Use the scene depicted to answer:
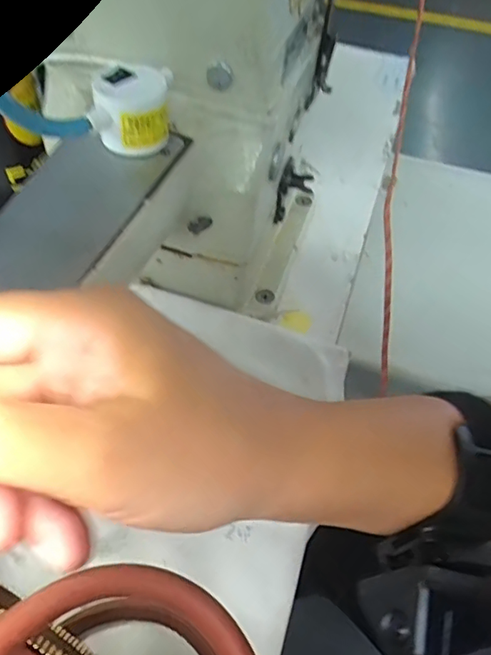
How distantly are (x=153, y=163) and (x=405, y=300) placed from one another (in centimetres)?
82.6

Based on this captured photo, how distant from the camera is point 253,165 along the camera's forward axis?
0.307 metres

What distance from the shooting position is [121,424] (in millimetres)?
145

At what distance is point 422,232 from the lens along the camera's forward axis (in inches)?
36.42

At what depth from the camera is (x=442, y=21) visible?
6.382 feet

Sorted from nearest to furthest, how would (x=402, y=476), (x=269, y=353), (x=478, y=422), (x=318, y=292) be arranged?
(x=402, y=476) → (x=478, y=422) → (x=269, y=353) → (x=318, y=292)

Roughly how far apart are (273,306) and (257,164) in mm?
142

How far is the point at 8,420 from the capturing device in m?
0.141

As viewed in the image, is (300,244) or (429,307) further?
(429,307)

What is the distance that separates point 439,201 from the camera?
2.862 feet

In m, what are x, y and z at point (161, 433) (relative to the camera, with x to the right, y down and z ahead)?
(-0.024, 0.030, 0.148)

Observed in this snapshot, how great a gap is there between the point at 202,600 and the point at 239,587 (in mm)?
102

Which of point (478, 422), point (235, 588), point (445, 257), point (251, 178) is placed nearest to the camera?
point (478, 422)

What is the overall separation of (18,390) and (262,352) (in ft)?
0.686

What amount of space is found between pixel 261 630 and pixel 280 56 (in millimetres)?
313

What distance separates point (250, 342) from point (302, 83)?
0.599 feet

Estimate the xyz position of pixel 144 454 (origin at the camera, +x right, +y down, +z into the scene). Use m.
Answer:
(-0.028, 0.035, 0.145)

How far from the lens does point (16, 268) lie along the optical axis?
0.743 feet

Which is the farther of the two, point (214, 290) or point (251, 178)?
point (214, 290)

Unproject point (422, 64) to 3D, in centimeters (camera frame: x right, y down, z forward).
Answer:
(73.9, -109.6, 218.6)

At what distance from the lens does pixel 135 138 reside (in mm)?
263

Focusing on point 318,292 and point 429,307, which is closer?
point 318,292

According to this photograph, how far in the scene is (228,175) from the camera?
1.000 feet
